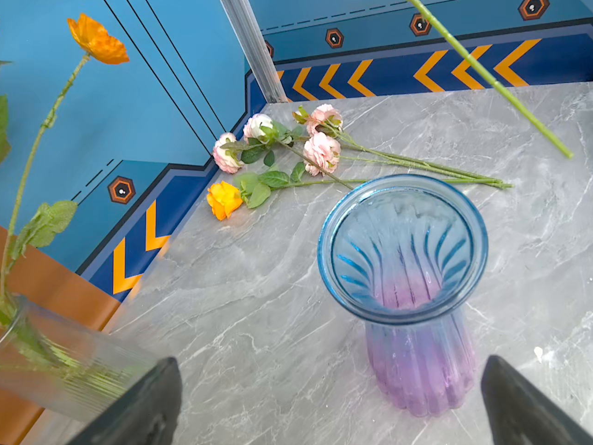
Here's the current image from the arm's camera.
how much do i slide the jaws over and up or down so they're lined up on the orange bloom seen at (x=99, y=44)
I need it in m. Left: 0.245 meters; up: 0.075 meters.
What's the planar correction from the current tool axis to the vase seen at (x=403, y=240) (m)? Right: 0.054 meters; down: 0.040 meters.
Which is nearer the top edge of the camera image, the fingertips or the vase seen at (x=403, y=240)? The vase seen at (x=403, y=240).
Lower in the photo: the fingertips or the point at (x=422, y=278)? The fingertips.
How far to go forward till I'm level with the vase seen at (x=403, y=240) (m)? 0.127 meters.
